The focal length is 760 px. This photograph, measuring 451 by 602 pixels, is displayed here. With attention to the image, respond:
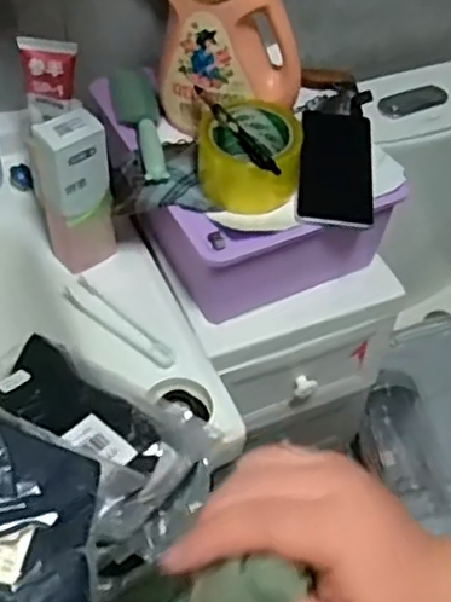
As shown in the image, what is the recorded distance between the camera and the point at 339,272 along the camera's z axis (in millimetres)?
838

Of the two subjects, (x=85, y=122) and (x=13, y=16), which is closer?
(x=85, y=122)

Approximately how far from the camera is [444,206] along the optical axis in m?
1.272

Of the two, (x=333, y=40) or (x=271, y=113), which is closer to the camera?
(x=271, y=113)

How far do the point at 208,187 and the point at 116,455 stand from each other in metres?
0.293

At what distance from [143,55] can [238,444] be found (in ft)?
1.697

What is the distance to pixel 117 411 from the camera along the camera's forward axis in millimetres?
578

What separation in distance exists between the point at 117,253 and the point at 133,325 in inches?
3.63

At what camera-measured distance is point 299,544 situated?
287 millimetres

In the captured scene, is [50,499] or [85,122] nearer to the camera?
[50,499]

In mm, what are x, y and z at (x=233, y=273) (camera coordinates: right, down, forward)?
(8, -27, 747)

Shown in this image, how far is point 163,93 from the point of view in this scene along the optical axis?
0.797m

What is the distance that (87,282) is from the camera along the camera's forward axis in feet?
2.638

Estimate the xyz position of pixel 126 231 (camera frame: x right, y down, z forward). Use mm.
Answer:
(-109, -77, 848)

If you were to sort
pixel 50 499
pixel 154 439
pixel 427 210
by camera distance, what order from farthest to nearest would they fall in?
pixel 427 210 → pixel 154 439 → pixel 50 499

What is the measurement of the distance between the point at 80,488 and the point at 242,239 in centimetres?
42.6

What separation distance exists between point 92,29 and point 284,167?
317 millimetres

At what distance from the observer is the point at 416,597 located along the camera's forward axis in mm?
309

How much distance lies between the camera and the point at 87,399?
1.934 ft

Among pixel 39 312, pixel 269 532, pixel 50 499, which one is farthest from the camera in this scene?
pixel 39 312

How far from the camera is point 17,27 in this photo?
0.874 metres

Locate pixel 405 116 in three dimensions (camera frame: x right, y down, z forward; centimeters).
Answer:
(25.4, -26.0, 106.2)

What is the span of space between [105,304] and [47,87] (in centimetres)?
22.9
